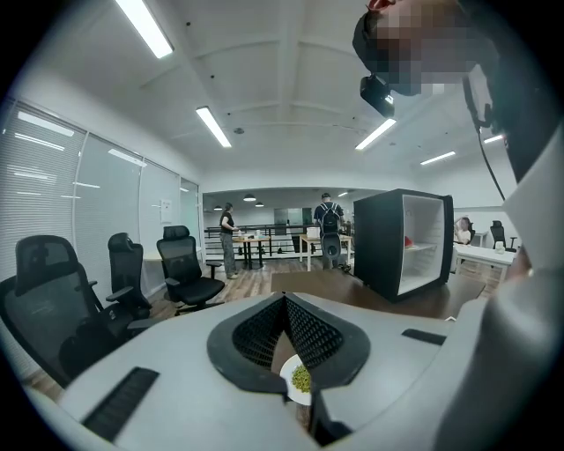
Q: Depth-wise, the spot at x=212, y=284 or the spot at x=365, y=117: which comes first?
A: the spot at x=212, y=284
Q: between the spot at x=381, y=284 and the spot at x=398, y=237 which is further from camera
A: the spot at x=381, y=284
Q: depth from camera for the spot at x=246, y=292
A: 2.02 metres
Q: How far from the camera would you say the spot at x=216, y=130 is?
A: 2.00 metres
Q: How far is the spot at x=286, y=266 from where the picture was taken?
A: 3.29 metres
